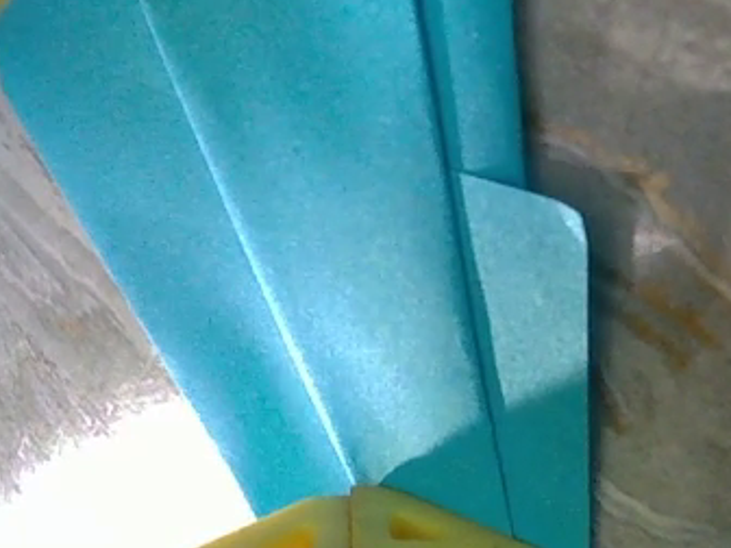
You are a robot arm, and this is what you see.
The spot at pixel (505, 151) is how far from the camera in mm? The camera is 63 millimeters from the spot at pixel (505, 151).
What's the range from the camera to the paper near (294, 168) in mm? 79 millimeters.
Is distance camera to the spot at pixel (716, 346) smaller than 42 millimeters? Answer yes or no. No.
